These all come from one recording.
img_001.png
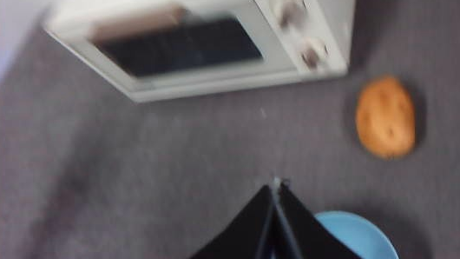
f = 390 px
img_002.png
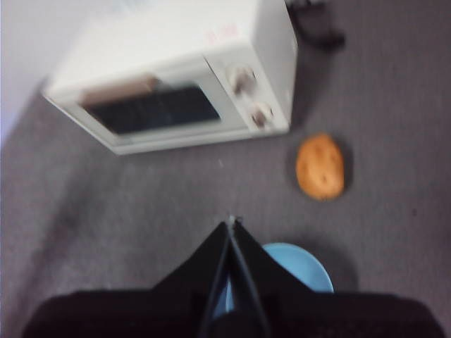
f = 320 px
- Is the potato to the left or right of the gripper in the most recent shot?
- right
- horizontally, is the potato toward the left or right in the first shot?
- right
